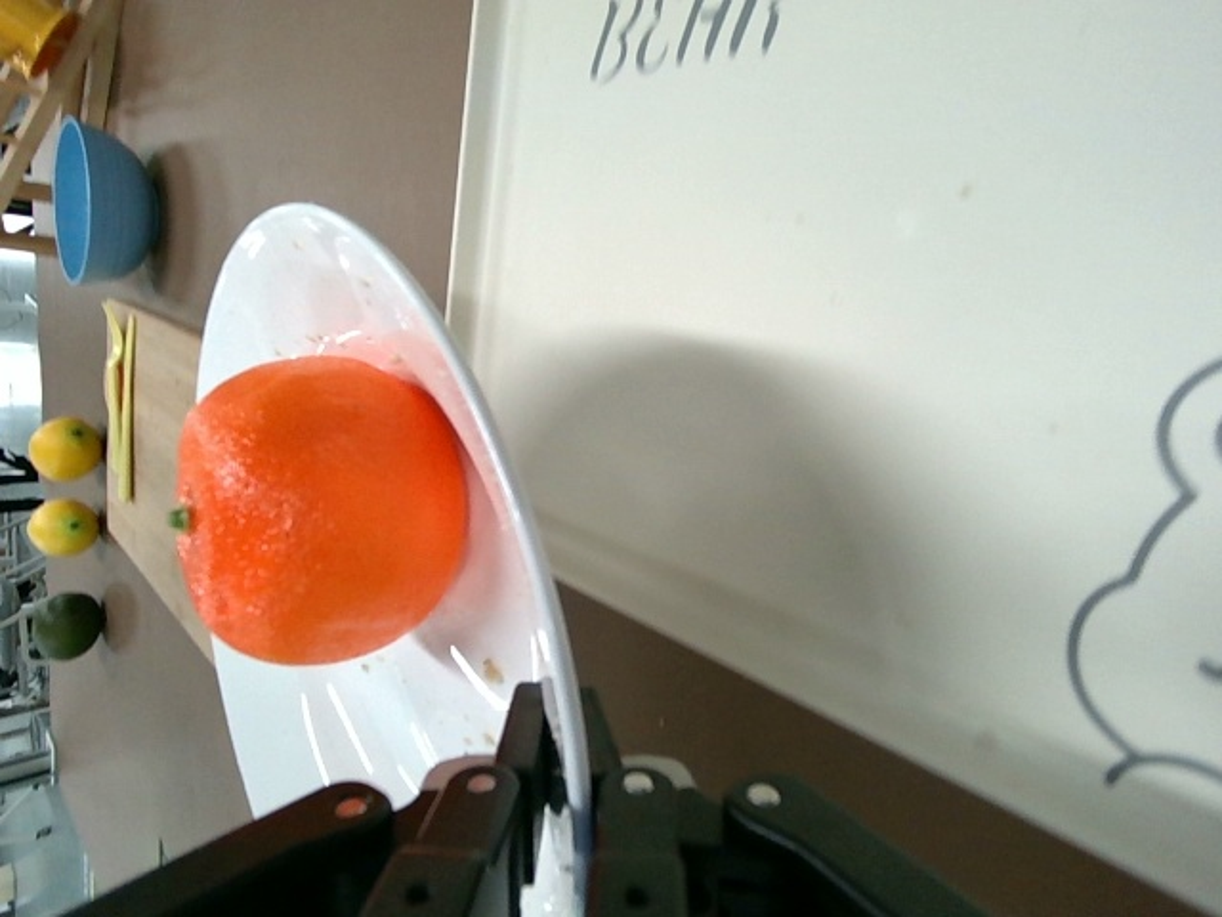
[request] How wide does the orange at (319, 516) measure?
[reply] To grasp the orange at (319, 516), the gripper must open about 0.063 metres.
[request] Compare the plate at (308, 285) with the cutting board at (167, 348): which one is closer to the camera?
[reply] Looking at the plate at (308, 285) and the cutting board at (167, 348), the camera sits closer to the plate.
